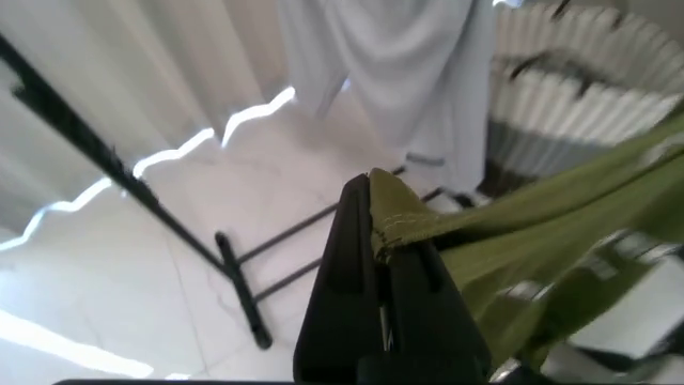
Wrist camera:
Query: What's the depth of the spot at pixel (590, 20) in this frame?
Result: 84.9 centimetres.
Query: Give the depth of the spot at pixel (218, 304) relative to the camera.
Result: 102.0 centimetres.
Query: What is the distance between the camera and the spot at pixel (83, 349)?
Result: 99.4 centimetres.
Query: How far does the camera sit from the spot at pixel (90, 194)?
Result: 132.0 centimetres.
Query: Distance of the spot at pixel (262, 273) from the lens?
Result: 105.4 centimetres.
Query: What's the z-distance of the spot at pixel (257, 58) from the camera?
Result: 131.5 centimetres.
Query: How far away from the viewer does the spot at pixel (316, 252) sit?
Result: 106.0 centimetres.
